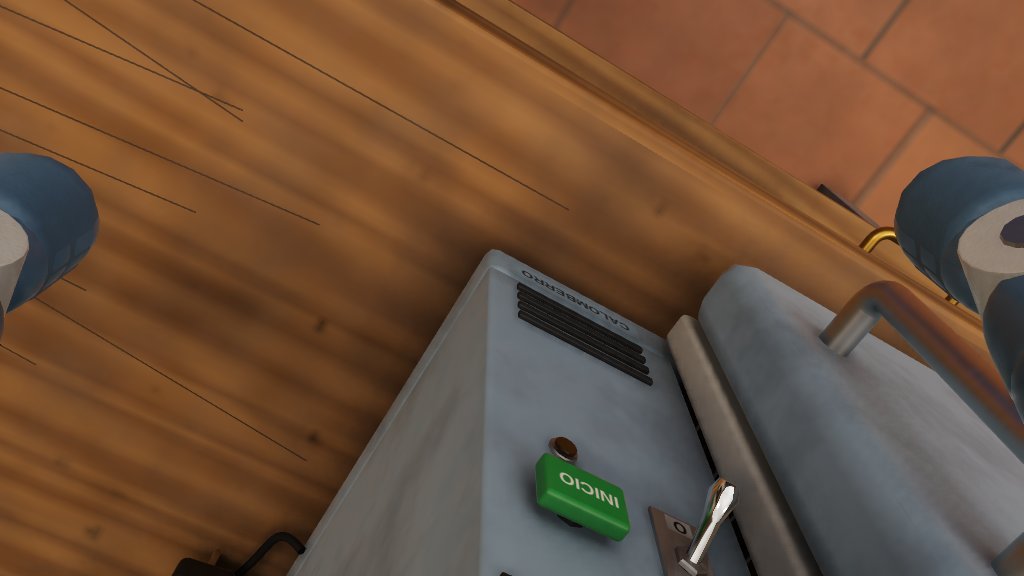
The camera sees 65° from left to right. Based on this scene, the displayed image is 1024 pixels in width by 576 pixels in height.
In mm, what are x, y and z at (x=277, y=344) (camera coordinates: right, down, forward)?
(-147, 36, 506)

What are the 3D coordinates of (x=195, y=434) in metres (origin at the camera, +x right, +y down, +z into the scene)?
(-0.210, 0.097, 0.534)

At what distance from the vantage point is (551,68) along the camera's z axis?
440 millimetres

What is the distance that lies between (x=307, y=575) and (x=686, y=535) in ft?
0.900

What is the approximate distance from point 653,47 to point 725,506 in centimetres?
109.1

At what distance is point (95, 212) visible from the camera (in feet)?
0.380

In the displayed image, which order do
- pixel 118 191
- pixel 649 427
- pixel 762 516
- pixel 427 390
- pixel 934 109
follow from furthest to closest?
1. pixel 934 109
2. pixel 118 191
3. pixel 427 390
4. pixel 649 427
5. pixel 762 516

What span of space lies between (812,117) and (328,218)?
1063mm

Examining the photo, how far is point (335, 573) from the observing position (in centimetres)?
41.5

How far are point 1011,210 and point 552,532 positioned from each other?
0.196 metres

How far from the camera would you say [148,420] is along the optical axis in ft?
1.735

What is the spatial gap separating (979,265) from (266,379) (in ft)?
1.566

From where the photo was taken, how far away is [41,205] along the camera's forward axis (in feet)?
0.341

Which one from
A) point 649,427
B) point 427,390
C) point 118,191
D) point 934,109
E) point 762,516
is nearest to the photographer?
point 762,516

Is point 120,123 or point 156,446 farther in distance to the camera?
point 156,446

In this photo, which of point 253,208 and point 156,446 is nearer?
point 253,208

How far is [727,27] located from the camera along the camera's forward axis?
125.5 cm

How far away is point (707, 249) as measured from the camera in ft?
1.583

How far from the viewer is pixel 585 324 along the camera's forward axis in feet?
1.428

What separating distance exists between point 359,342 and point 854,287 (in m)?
0.309

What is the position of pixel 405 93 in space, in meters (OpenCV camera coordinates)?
(-0.058, -0.107, 0.441)

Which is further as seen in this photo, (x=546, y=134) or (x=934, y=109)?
(x=934, y=109)

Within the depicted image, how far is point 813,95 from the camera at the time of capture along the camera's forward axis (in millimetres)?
1301
